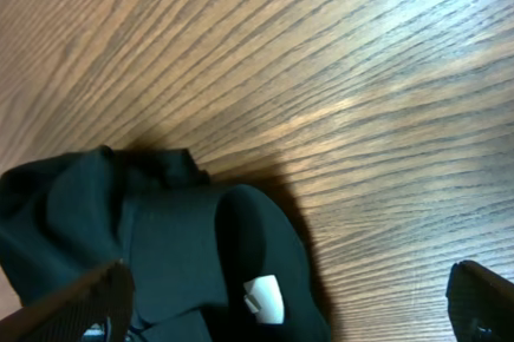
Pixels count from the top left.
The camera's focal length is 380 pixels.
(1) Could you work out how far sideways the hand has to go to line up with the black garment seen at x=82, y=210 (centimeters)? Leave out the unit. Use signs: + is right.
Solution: -12.4
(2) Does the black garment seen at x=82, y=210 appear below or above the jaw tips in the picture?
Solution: Above.
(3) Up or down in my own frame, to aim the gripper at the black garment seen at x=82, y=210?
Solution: down
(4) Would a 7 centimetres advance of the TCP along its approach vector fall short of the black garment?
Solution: Yes.
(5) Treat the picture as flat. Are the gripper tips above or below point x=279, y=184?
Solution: Below.
